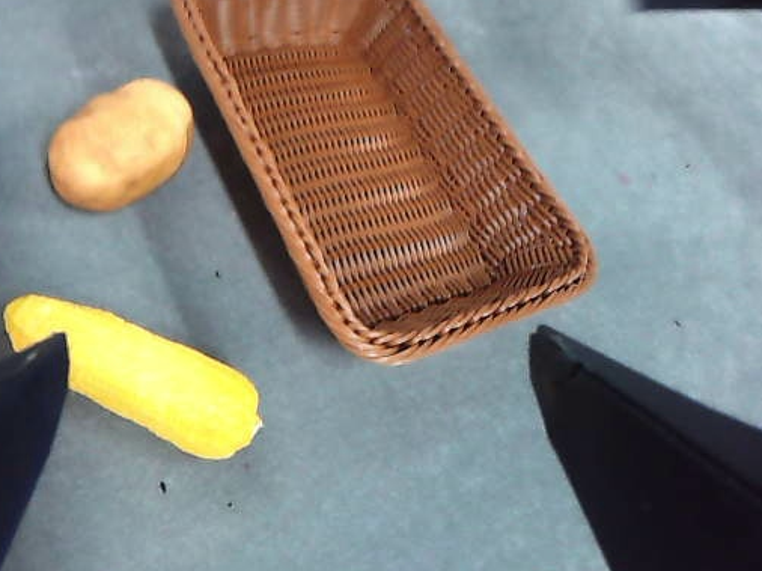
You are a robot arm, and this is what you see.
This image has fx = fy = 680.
Q: When adding a border on one side to centre the potato at pixel (125, 143), which side is left without a border, right or left?
A: right
Q: Which image half, left or right, should the arm drop a lid in so it shares a side with the potato at pixel (125, 143)?
A: left
